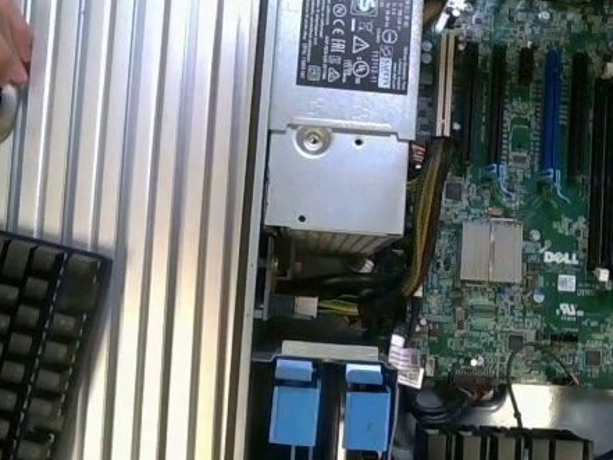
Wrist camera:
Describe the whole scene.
An open Dell computer shows a green circuit board on the right, with a metal power supply and bundled cables beside it. Two blue plastic pieces sit below the power supply. On the left are a ridged, silvery surface, part of a dark keyboard and what looks like some fingers at the edge.
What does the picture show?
It shows the inside of an open Dell computer next to a ridged metallic surface and part of a dark keyboard.
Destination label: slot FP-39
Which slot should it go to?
Slot FP-39
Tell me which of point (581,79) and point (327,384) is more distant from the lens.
point (581,79)
